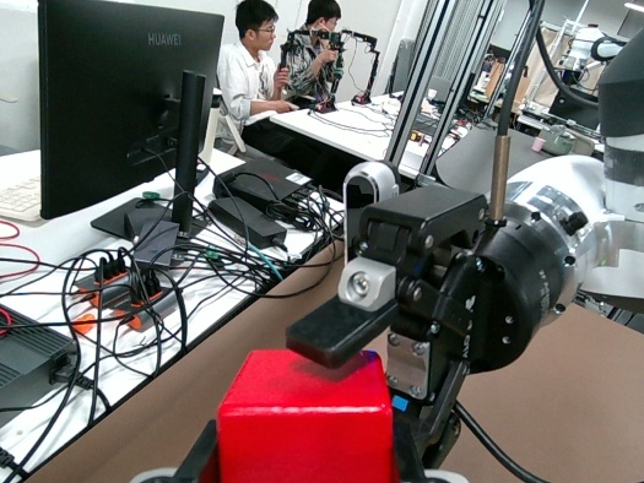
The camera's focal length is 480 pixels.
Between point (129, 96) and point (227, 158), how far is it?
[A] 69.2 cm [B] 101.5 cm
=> [A] 69.2 cm
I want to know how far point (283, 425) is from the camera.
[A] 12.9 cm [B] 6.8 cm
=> [A] 12.9 cm
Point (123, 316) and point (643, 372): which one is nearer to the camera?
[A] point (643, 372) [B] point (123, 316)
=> [B] point (123, 316)
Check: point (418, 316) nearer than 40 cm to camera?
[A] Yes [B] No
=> [A] Yes
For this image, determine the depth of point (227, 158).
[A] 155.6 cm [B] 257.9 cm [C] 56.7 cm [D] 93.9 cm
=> [A] 155.6 cm
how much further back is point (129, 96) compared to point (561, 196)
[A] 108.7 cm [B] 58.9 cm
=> [B] 58.9 cm
